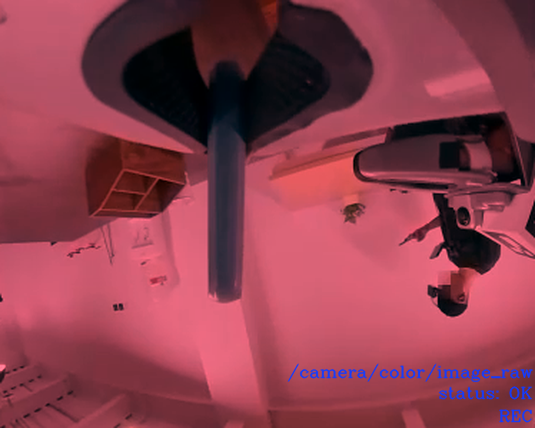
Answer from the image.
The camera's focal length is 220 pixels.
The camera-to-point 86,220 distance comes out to sixty-eight centimetres.
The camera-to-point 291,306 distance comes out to one hundred seventy-two centimetres.
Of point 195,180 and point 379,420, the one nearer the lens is point 195,180.
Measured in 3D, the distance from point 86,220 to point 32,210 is twenty-five centimetres.
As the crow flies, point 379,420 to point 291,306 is one hundred thirty-eight centimetres.
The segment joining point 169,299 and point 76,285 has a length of one hundred sixty-seven centimetres.
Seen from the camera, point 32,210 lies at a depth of forty-three centimetres.
